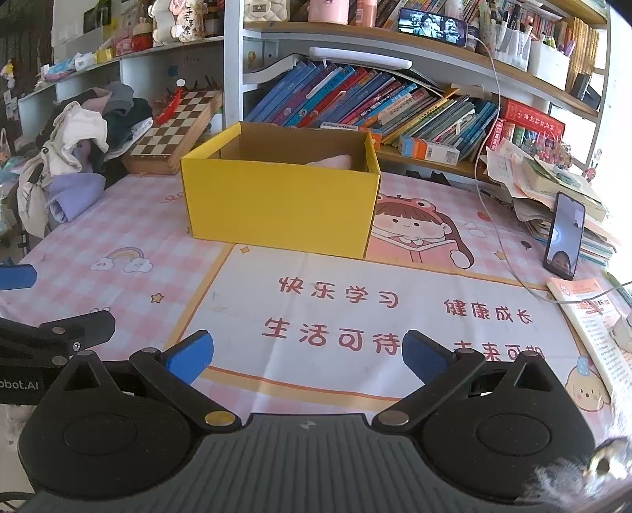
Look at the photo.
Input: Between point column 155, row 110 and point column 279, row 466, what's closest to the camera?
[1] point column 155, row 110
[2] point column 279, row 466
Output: [2] point column 279, row 466
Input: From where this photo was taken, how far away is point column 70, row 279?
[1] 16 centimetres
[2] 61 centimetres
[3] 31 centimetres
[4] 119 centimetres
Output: [3] 31 centimetres
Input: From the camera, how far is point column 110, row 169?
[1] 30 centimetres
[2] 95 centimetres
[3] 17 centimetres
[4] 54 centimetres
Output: [4] 54 centimetres
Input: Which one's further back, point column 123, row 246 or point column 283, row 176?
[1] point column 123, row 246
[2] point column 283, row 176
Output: [1] point column 123, row 246
